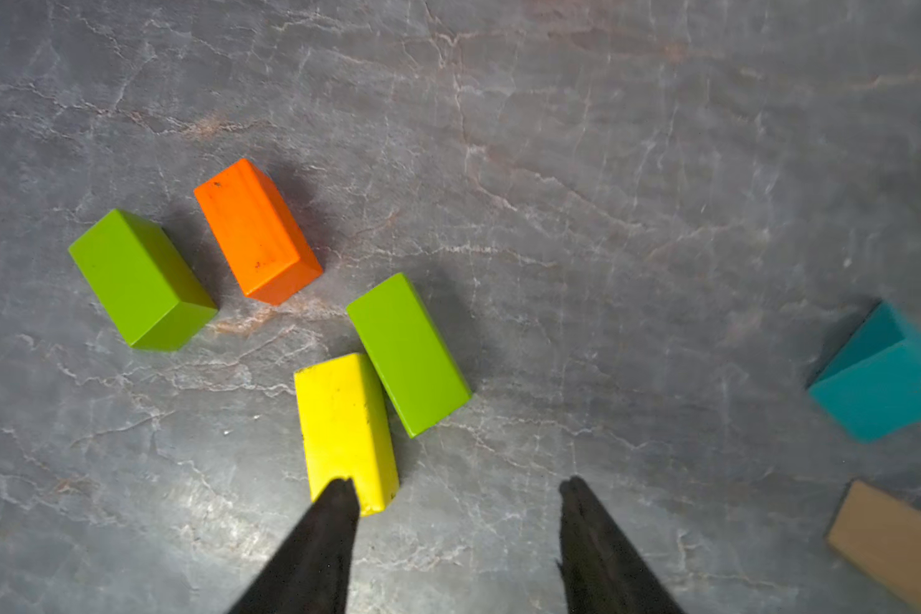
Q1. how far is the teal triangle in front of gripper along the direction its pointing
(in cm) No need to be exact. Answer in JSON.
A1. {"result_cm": 8}

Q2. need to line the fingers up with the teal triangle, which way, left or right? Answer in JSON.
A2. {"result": "right"}

